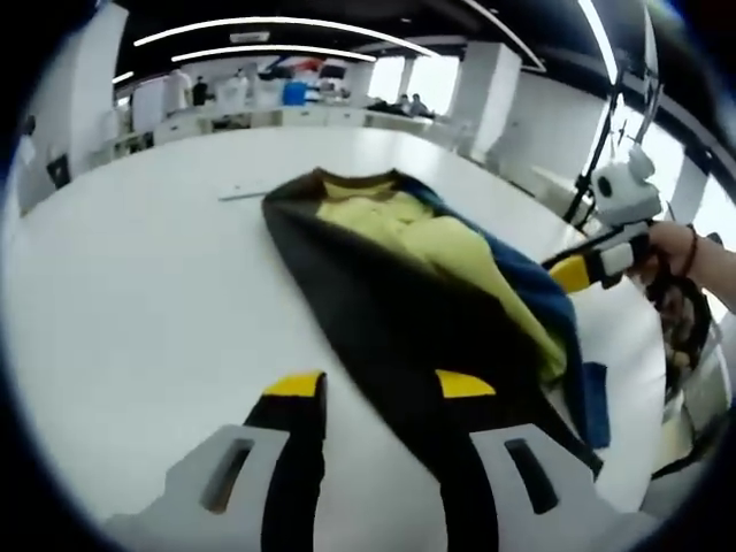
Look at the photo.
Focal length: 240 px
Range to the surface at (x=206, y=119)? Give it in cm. 163.1 cm.
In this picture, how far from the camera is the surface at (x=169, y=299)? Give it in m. 0.135 m.
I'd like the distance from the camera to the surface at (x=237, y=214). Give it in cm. 23.7 cm.
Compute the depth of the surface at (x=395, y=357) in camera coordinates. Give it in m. 0.126 m.
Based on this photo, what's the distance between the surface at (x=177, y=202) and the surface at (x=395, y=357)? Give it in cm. 32.8 cm.
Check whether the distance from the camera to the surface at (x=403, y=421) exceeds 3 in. Yes.
